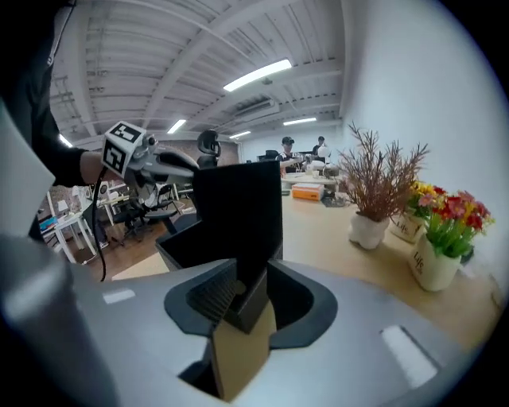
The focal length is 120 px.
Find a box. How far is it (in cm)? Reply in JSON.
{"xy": [305, 191], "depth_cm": 62.1}
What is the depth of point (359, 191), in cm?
23.9
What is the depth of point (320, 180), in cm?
113.4
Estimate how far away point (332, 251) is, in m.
0.253
